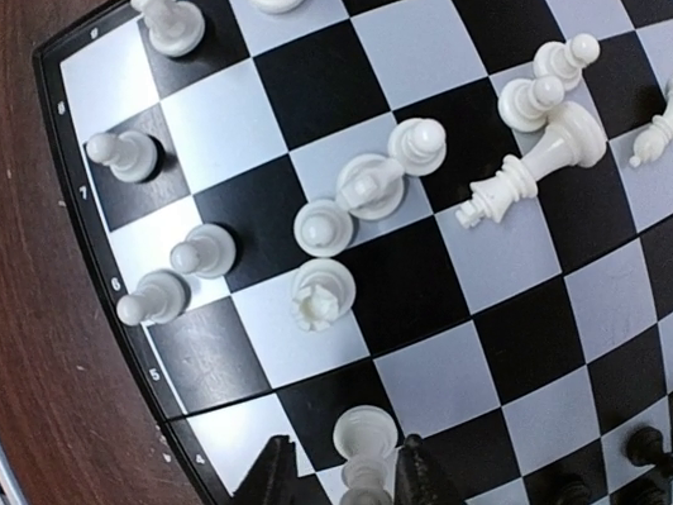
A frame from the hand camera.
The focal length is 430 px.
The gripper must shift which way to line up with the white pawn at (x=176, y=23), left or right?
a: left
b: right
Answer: a
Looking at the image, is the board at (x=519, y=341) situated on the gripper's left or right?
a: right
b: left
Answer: a
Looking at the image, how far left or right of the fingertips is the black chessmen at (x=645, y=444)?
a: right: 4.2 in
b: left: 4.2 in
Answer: a
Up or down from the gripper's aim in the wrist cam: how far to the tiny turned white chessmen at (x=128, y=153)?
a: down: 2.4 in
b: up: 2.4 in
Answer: b
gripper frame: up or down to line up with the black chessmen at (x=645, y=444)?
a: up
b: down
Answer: b
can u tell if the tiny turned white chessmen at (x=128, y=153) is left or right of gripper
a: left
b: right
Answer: a
